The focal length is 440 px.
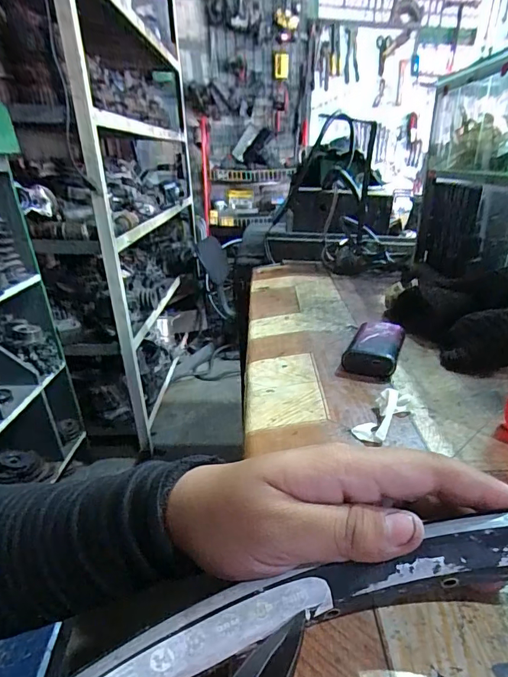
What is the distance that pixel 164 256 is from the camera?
2.651 m

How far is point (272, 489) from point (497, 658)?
110 mm

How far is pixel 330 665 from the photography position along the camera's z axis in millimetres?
142

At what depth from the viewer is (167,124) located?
2198 millimetres

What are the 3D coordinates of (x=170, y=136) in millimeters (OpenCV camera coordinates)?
(-419, -1008, 2733)

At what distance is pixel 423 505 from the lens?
167 millimetres

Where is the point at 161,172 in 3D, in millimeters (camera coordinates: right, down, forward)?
(-485, -843, 2770)

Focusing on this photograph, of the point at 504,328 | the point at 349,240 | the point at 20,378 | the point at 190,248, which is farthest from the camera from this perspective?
the point at 190,248

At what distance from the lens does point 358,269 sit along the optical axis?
2.537 feet

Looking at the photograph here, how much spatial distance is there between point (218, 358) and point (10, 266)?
1.354 meters

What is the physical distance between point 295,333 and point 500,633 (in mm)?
369

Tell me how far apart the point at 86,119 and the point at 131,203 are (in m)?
0.520

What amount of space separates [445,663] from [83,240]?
1474 mm

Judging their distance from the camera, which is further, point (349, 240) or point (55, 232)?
point (55, 232)

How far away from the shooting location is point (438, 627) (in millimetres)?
151

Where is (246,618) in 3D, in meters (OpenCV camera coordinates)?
(-0.003, 0.106, 0.145)

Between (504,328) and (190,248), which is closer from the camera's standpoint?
(504,328)

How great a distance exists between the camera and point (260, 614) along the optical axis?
146 mm

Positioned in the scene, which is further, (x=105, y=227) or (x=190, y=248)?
(x=190, y=248)

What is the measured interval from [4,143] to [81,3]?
26.81 inches

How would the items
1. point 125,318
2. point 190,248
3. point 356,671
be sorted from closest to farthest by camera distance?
point 356,671 → point 125,318 → point 190,248

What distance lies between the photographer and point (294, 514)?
148mm

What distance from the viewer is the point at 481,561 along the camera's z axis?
0.141 meters
